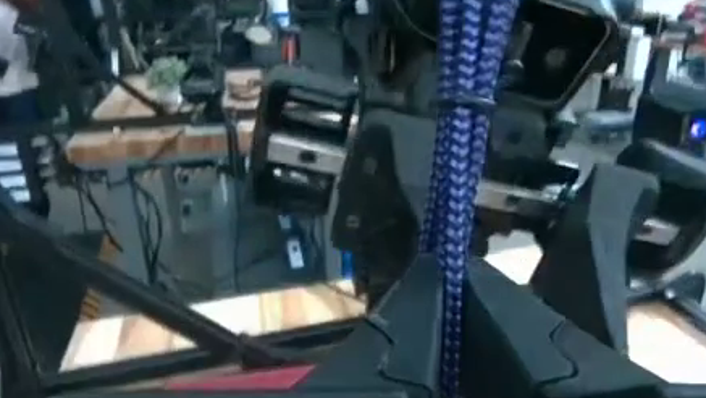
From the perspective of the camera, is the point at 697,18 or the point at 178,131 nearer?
the point at 178,131

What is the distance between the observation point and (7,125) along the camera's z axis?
150.1 cm

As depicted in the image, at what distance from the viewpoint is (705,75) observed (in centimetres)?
344.1

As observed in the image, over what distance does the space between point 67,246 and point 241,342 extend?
0.177 metres

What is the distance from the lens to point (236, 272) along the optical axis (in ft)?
7.111

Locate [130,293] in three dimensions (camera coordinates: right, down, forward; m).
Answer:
(-0.193, 0.082, 0.483)

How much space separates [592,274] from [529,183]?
53 mm

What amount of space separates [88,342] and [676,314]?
0.716m

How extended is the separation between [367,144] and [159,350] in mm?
538

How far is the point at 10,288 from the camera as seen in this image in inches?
18.26

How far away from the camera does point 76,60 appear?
1525mm

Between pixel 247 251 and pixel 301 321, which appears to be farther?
pixel 247 251

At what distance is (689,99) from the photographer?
3.215 m

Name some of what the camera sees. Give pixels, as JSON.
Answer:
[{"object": "blue cord", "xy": [462, 50]}]

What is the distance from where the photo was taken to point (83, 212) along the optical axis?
61.45 inches

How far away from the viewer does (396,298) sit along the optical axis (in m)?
0.084

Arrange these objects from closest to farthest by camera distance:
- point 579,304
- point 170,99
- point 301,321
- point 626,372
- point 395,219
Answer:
1. point 626,372
2. point 579,304
3. point 395,219
4. point 301,321
5. point 170,99

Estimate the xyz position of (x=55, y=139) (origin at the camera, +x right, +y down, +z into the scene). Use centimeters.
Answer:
(-77.2, -15.5, 145.7)
